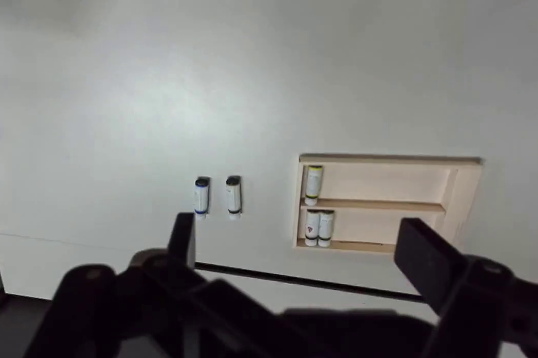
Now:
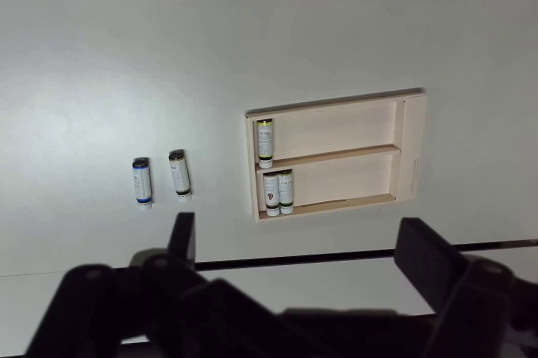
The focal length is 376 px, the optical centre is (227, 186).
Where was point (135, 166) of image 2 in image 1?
[197, 183]
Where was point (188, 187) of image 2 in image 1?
[239, 208]
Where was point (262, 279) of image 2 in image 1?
[290, 294]
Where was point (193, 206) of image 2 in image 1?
[240, 223]
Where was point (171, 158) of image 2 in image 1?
[228, 182]
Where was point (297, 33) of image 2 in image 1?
[361, 93]
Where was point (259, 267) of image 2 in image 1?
[290, 284]
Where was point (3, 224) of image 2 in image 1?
[89, 206]
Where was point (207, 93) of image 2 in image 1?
[269, 133]
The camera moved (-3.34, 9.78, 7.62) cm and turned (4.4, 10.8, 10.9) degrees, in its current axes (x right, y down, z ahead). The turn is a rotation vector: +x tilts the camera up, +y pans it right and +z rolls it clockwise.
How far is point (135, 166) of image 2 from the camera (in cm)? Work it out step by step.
Same point in image 1: (197, 183)
Lens distortion: small
Corrected for the turn = (197, 183) rotated by (-4.4, -10.8, -10.9) degrees = (127, 225)
Disparity in y = 225 − 166 = 59 px
Pixels from centre = 225 − 186 = 39 px
Depth = (focal length × move down − pixels from centre × move ahead) ÷ disparity = (376 × 9.78 − 39 × 7.62) ÷ 59 = (3677.28 − 297.18) ÷ 59 = 3380.1 ÷ 59 = 57.3 cm
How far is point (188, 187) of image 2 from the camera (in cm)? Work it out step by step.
Same point in image 1: (239, 208)
Lens distortion: small
Corrected for the turn = (239, 208) rotated by (-4.4, -10.8, -10.9) degrees = (175, 242)
Disparity in y = 242 − 187 = 55 px
Pixels from centre = 242 − 186 = 56 px
Depth = (focal length × move down − pixels from centre × move ahead) ÷ disparity = (376 × 9.78 − 56 × 7.62) ÷ 55 = (3677.28 − 426.72) ÷ 55 = 3250.56 ÷ 55 = 59.1 cm
